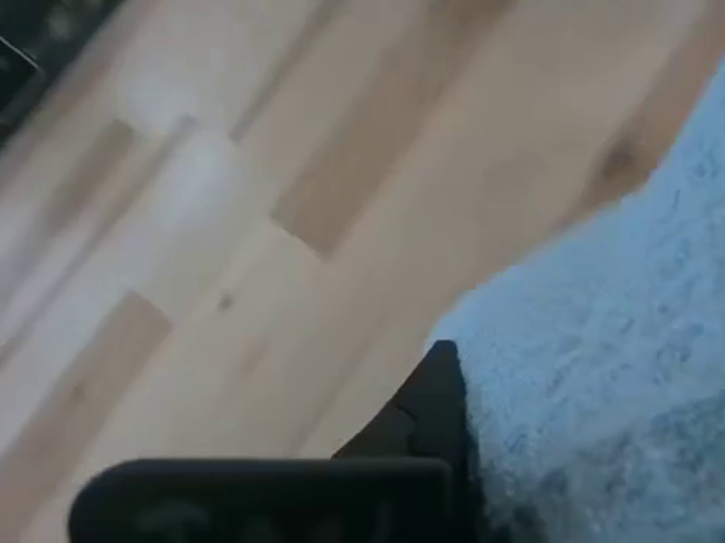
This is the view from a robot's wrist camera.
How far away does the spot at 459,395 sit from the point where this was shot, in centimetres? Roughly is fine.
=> Approx. 8 cm.
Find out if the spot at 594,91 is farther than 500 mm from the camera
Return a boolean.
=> False
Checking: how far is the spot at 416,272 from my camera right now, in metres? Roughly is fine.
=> Approx. 0.24 m.
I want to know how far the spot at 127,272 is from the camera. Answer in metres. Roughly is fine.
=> Approx. 0.29 m.
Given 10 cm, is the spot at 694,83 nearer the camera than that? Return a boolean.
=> False
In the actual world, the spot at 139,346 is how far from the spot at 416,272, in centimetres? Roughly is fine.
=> Approx. 15 cm.
